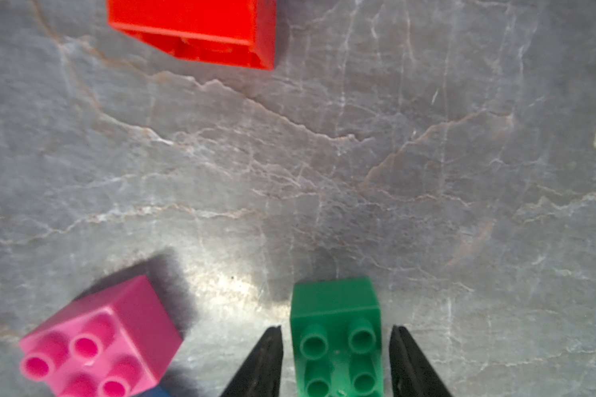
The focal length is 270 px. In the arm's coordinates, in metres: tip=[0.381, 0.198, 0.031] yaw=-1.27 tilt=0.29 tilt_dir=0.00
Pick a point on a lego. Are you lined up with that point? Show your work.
Lego: at (336, 309)
Going straight down, the gripper lands at: (335, 344)
Offset right in the image ≈ -0.001 m
Offset up in the image ≈ 0.015 m
Image right, in the arm's axes = (cos(yaw), sin(yaw)) = (cos(-1.27), sin(-1.27)) = (0.296, -0.955)
Image up, in the arm's axes = (-sin(yaw), cos(yaw)) = (0.955, 0.296)
Move = offset right * image right + offset up * image up = -0.001 * (0.296, -0.955) + 0.015 * (0.955, 0.296) = (0.014, 0.005) m
New position = tip + move = (0.381, 0.198) + (0.014, 0.005) = (0.395, 0.203) m
Length of the move = sqrt(0.014^2 + 0.005^2) = 0.015 m
Lined up (within 0.02 m)? 0.015 < 0.02, so yes
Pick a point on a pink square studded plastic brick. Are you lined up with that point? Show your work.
Pink square studded plastic brick: at (101, 350)
Going straight down, the gripper lands at: (335, 344)
Offset right in the image ≈ -0.074 m
Offset up in the image ≈ 0.006 m, after correcting for the viewing angle (in raw pixels, the point is below the landing spot)
Image right, in the arm's axes = (cos(yaw), sin(yaw)) = (cos(-1.27), sin(-1.27)) = (0.296, -0.955)
Image up, in the arm's axes = (-sin(yaw), cos(yaw)) = (0.955, 0.296)
Move = offset right * image right + offset up * image up = -0.074 * (0.296, -0.955) + 0.006 * (0.955, 0.296) = (-0.016, 0.072) m
New position = tip + move = (0.381, 0.198) + (-0.016, 0.072) = (0.365, 0.270) m
Length of the move = sqrt((-0.016)^2 + 0.072^2) = 0.074 m
Lined up (within 0.02 m)? 0.074 >= 0.02, so no
